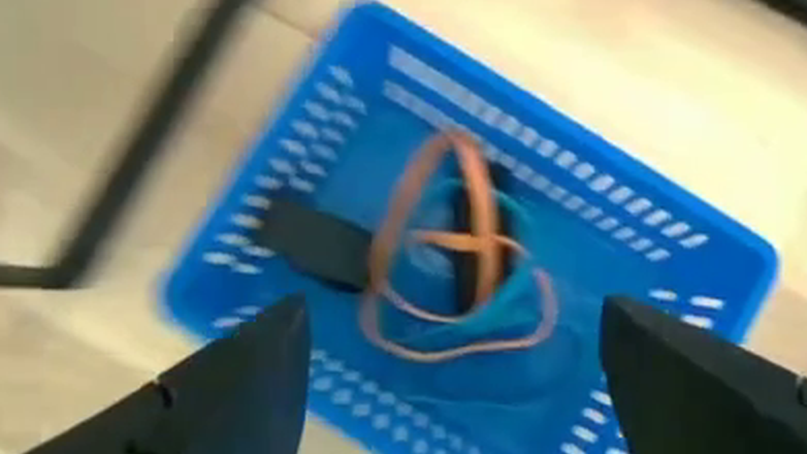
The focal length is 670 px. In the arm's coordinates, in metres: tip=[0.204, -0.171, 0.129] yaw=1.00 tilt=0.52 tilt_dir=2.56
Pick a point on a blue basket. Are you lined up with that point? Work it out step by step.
Blue basket: at (467, 360)
Spot straight below the gripper: (431, 323)
Offset right in the image ~ 0.013 m
Offset up in the image ~ -0.013 m
Image right, in the arm's axes = (cos(yaw), sin(yaw)) = (cos(1.00), sin(1.00)) = (0.540, 0.841)
Image up, in the arm's axes = (-sin(yaw), cos(yaw)) = (-0.841, 0.540)
Move = offset right * image right + offset up * image up = 0.013 * (0.540, 0.841) + (-0.013) * (-0.841, 0.540) = (0.018, 0.004) m
New position = tip + move = (0.204, -0.171) + (0.018, 0.004) = (0.222, -0.167) m
Length of the move = sqrt(0.018**2 + 0.004**2) = 0.018 m
Lined up (within 0.02 m)? 0.018 < 0.02, so yes
